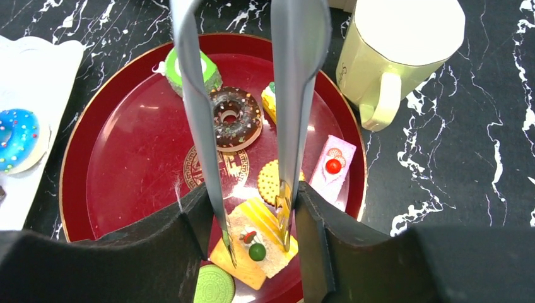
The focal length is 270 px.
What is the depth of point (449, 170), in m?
0.286
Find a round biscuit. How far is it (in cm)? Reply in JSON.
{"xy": [270, 180], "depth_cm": 27.3}
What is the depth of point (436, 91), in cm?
31.1
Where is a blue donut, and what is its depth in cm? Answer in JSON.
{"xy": [19, 135], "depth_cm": 26.6}
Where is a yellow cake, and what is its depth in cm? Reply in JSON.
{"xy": [262, 221], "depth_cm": 23.9}
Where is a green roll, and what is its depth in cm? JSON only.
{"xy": [214, 76], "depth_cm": 28.7}
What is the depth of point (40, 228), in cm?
28.2
